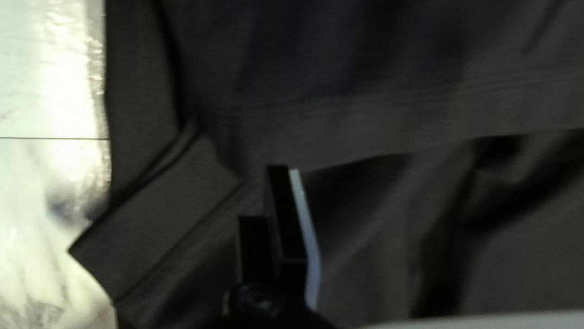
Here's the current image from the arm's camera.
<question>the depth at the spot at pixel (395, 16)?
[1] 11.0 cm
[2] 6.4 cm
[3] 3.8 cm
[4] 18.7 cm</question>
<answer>4</answer>
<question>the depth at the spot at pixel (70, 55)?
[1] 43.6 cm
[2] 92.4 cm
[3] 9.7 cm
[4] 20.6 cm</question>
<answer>4</answer>
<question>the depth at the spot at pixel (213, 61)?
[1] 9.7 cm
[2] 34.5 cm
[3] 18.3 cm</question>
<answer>3</answer>
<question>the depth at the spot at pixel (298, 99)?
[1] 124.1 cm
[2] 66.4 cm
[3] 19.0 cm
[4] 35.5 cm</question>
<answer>3</answer>
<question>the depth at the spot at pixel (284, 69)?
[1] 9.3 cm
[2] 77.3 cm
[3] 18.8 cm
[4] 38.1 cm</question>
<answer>3</answer>
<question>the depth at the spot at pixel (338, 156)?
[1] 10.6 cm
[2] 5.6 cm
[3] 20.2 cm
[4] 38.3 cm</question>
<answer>3</answer>
